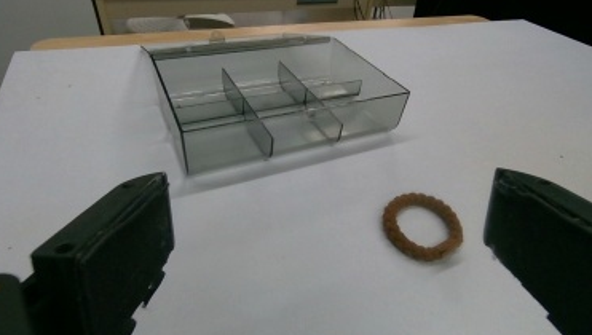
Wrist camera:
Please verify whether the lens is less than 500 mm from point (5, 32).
No.
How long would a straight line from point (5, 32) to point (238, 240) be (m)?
1.363 m.
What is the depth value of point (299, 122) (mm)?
249 mm.
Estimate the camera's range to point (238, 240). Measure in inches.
8.1 in.
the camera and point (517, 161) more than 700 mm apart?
No.
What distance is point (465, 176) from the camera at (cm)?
27.3 cm.
